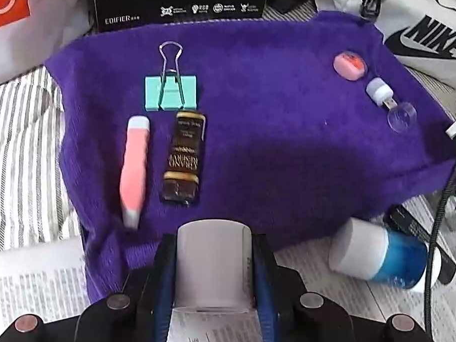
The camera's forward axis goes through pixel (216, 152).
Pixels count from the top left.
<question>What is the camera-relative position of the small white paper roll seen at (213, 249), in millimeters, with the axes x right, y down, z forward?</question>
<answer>(0, 29, 102)</answer>
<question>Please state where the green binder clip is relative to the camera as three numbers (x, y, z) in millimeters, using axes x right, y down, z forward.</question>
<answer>(-35, -59, 241)</answer>
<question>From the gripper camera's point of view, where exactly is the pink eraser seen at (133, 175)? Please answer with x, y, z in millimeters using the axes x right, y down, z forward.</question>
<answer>(-52, 6, 195)</answer>
